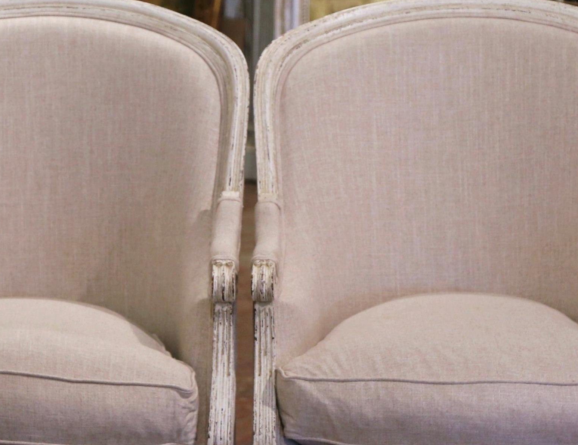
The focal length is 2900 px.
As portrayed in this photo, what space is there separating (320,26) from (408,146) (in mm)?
270

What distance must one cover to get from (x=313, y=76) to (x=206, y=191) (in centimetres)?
31

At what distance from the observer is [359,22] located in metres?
5.13

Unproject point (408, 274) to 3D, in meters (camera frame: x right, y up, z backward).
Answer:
(0.21, -0.09, -5.21)

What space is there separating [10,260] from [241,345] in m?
2.57

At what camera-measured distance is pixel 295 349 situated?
477cm

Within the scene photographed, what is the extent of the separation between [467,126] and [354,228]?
0.27 m

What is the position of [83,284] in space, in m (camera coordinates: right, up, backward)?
(-0.37, -0.11, -5.18)

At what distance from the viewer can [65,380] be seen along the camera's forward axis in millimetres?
4373

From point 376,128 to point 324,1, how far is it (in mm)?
4834

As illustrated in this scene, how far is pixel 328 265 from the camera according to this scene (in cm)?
513

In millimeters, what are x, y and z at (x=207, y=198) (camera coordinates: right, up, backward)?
(-138, 41, -4925)

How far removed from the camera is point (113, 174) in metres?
5.14

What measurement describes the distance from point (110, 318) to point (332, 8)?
516 cm

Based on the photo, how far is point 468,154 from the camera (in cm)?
519

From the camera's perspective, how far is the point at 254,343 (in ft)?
15.5

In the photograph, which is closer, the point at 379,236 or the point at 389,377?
the point at 389,377

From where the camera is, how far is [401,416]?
4355 mm

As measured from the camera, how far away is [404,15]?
515 cm
